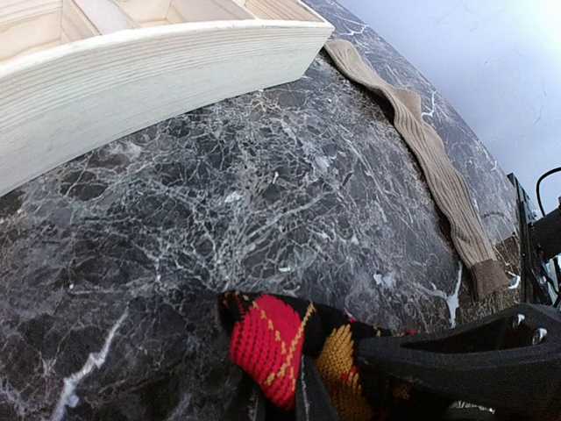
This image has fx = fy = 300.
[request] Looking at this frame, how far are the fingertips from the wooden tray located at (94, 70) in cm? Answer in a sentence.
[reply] The gap between the jaw tips and the wooden tray is about 12.0 cm.
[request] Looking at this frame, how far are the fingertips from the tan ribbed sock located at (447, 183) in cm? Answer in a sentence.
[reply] The gap between the jaw tips and the tan ribbed sock is about 24.3 cm.
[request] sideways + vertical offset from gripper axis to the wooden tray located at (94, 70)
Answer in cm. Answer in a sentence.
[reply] To center the wooden tray located at (94, 70) on the tool axis, the gripper moves 6.3 cm left and 9.7 cm up.
